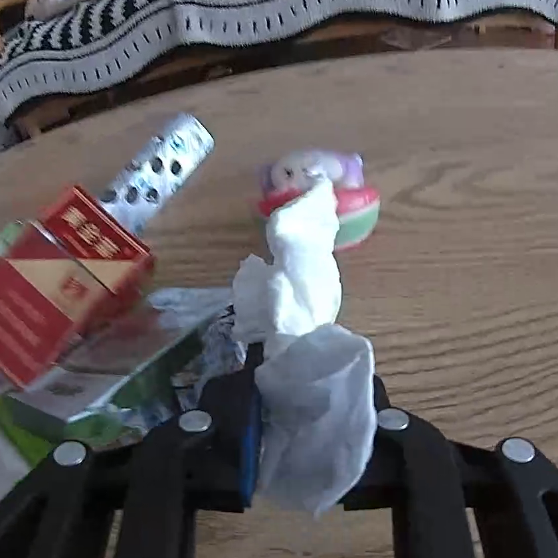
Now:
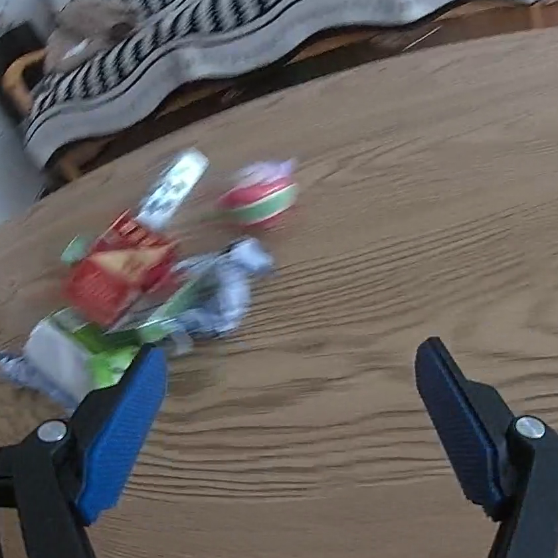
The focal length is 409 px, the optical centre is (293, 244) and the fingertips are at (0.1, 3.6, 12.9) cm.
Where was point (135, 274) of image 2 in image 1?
[79, 304]
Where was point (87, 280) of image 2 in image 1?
[0, 303]
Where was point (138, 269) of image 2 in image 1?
[84, 295]
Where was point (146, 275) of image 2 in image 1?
[96, 308]
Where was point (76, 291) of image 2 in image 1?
out of view
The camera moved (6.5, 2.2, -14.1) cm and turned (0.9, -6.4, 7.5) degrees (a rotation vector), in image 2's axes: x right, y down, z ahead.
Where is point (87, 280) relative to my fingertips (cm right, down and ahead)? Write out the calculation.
Same point in image 1: (0, 303)
Lens distortion: too large to triangulate
Depth by eye ~ 30.0 cm
Right of the camera ~ -16.7 cm
Down from the camera ~ 2.9 cm
Offset = (right, down, depth) - fingertips = (-16.7, 2.9, 30.0) - (0.1, 3.6, 12.9) = (-16.8, -0.7, 17.1) cm
Would closing now pinch that exact spot? no
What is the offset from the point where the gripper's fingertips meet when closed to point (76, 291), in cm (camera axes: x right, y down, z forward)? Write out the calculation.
Same point in image 1: out of view, so can't triangulate
Depth by eye ~ 29.4 cm
Right of the camera ~ -17.5 cm
Down from the camera ~ 3.7 cm
Offset = (right, down, depth) - fingertips = (-17.5, 3.7, 29.4) - (0.1, 3.6, 12.9) = (-17.6, 0.1, 16.5) cm
Would closing now pinch that exact spot? no
